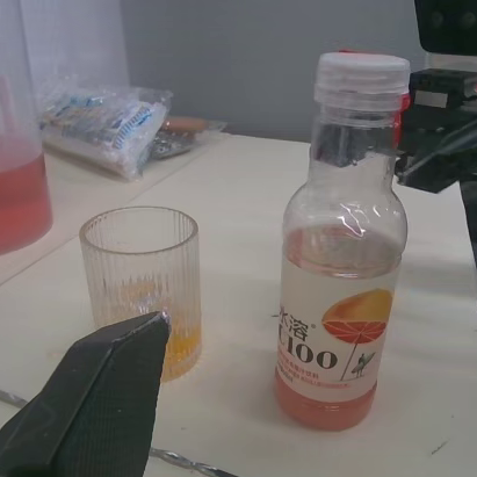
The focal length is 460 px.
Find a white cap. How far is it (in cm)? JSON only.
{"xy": [354, 80], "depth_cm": 18.8}
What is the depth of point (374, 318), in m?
0.229
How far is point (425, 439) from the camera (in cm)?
25.6
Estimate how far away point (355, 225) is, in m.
0.210
